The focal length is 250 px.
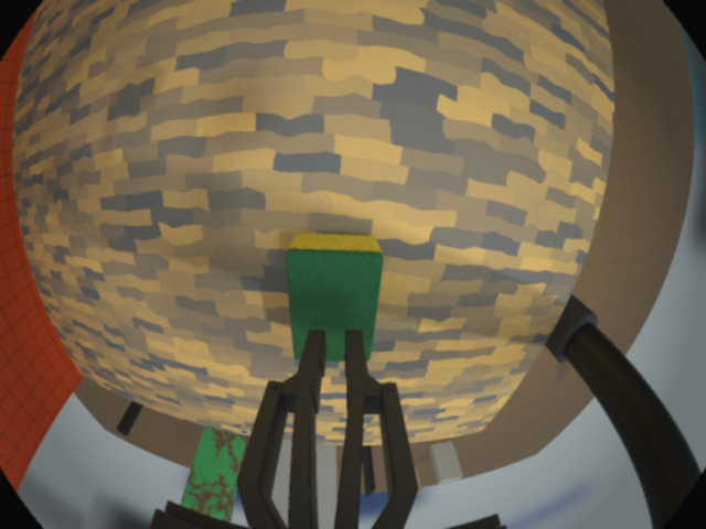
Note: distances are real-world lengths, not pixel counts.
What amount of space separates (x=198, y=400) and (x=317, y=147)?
1.213 ft

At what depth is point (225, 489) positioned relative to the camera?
3.758 feet

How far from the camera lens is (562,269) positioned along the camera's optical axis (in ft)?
0.72

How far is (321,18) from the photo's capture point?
121mm

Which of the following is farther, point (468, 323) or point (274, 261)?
point (468, 323)

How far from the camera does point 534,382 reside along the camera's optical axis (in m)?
1.83

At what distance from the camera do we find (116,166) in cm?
15.1

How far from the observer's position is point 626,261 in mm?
1320

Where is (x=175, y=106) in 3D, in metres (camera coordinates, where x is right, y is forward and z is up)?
(-0.142, 0.139, 0.127)

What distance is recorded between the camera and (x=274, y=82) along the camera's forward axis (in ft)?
0.47

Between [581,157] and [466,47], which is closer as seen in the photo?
[466,47]

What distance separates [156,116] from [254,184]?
115 millimetres

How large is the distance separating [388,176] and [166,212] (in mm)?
190

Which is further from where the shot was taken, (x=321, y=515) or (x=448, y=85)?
(x=321, y=515)

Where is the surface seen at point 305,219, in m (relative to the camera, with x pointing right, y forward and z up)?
(-0.036, 0.188, 0.034)

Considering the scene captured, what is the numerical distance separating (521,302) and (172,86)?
1.290ft

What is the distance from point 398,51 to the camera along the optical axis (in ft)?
0.44

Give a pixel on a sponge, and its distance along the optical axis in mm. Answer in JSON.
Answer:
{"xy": [333, 289], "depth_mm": 168}
